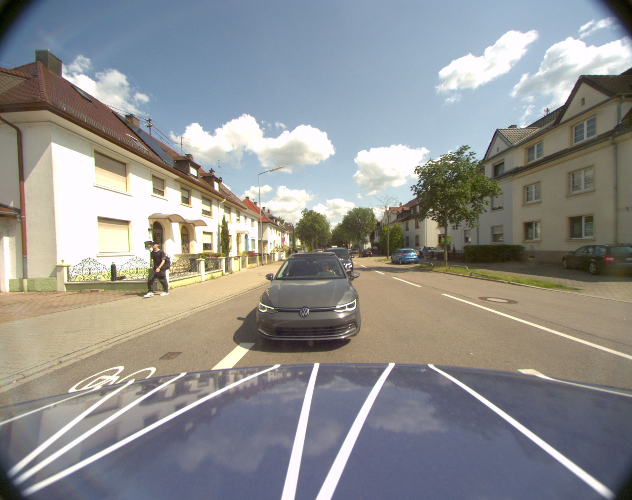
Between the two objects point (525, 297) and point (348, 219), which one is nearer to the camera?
point (525, 297)

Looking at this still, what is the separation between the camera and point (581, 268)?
11.3 metres

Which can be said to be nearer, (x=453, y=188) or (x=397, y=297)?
(x=397, y=297)

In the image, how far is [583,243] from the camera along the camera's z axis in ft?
46.0

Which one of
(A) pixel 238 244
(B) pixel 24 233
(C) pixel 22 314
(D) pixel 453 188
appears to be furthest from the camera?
(A) pixel 238 244

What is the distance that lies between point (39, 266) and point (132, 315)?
227 inches

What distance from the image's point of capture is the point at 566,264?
41.7 ft

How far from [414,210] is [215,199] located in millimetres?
34813

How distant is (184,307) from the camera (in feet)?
21.3

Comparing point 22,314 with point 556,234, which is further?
point 556,234

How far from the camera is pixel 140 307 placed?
631 centimetres

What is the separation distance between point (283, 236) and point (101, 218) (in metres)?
43.7

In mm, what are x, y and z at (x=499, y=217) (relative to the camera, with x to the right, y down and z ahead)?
(16944, -3208, 20656)

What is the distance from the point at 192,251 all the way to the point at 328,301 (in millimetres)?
15805

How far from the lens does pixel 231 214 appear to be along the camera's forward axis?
2335cm

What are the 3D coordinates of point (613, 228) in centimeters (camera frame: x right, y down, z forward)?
(1677, -135, 1258)

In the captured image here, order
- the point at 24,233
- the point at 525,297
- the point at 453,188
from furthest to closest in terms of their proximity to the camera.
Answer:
the point at 453,188 > the point at 24,233 > the point at 525,297

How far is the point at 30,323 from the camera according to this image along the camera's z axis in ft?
16.3

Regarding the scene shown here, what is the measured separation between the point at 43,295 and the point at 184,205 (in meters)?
8.84

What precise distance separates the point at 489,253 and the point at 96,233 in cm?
2531

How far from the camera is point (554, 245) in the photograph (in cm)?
1583

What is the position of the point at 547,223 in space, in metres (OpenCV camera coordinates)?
(16.83, -2.09, 16.21)

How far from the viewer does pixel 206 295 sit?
8067mm
